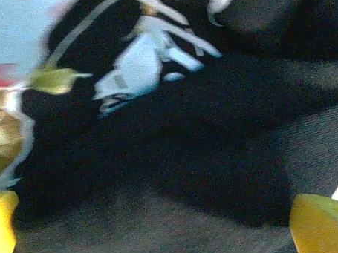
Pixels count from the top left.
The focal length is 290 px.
fingertip-to-dark cloth near x=195, y=147 lateral offset	1.3 cm to the right
the dark cloth near x=195, y=147 distance along gripper axis	1.2 cm
the dark cloth near x=195, y=147 above/below tool axis (wrist cam)	1.5 cm up
